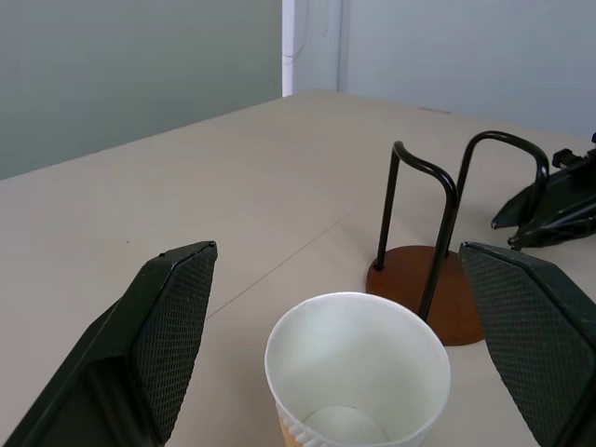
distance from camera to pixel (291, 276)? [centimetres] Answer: 31.2 cm
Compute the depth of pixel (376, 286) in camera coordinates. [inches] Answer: 11.5 in
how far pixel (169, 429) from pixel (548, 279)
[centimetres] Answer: 8.1 cm
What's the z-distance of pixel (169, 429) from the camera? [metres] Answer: 0.071 m
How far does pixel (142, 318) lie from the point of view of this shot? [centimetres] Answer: 6.2 cm
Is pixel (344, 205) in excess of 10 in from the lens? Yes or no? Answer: yes
